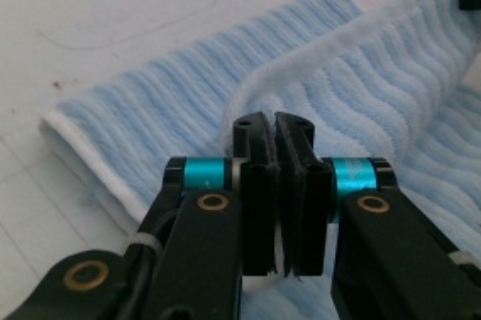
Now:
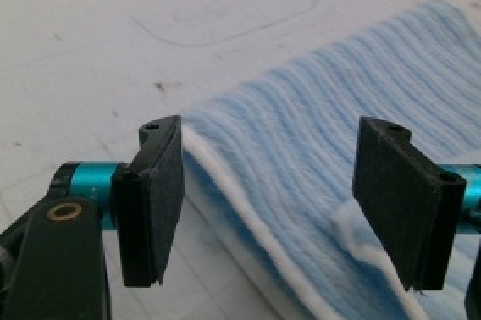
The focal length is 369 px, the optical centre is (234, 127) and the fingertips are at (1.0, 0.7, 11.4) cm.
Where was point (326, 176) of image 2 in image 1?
[191, 140]
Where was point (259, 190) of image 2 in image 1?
[118, 153]
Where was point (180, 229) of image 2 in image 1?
[64, 194]
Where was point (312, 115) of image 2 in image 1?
[183, 92]
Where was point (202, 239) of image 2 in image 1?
[81, 201]
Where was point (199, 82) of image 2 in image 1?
[94, 78]
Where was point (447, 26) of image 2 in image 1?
[333, 9]
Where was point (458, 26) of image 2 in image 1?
[343, 8]
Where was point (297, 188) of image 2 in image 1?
[161, 150]
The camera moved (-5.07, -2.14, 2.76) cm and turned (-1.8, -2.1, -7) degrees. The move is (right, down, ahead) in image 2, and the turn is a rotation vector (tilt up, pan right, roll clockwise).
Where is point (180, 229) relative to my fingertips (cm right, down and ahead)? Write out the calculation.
Match in image 1: (64, 194)
Lens distortion: small
With the camera's turn undone = (64, 194) rotated by (1.8, 2.1, 7) degrees = (75, 161)
Shift in x = 75 − 180 = -105 px
Pixels from centre = 75 − 234 = -159 px
Depth = (focal length × move right − pixels from centre × move ahead) ÷ shift = (369 × (-5.07) − (-159) × 2.76) ÷ (-105) = (-1870.83 − (-438.84)) ÷ (-105) = -1431.99 ÷ (-105) = 13.6 cm
Right of the camera = (x − centre x) × depth ÷ focal length = (180 − 234) × 13.6 ÷ 369 = -2.0 cm
Down from the camera = (y − centre y) × depth ÷ focal length = (229 − 127) × 13.6 ÷ 369 = 3.8 cm
From the fingertips = (right, down, depth) − fingertips = (-2.0, 3.8, 13.6) − (1.0, 0.7, 11.4) = (-3.0, 3.1, 2.2) cm
Between the fingers? no
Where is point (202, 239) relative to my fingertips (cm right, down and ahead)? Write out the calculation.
Match in image 1: (81, 201)
Lens distortion: small
With the camera's turn undone = (81, 201) rotated by (1.8, 2.1, 7) degrees = (90, 170)
Shift in x = 90 − 202 = -112 px
Pixels from centre = 90 − 234 = -144 px
Depth = (focal length × move right − pixels from centre × move ahead) ÷ shift = (369 × (-5.07) − (-144) × 2.76) ÷ (-112) = (-1870.83 − (-397.44)) ÷ (-112) = -1473.39 ÷ (-112) = 13.2 cm
Right of the camera = (x − centre x) × depth ÷ focal length = (202 − 234) × 13.2 ÷ 369 = -1.1 cm
Down from the camera = (y − centre y) × depth ÷ focal length = (239 − 127) × 13.2 ÷ 369 = 4.0 cm
From the fingertips = (right, down, depth) − fingertips = (-1.1, 4.0, 13.2) − (1.0, 0.7, 11.4) = (-2.1, 3.3, 1.8) cm
Between the fingers? no
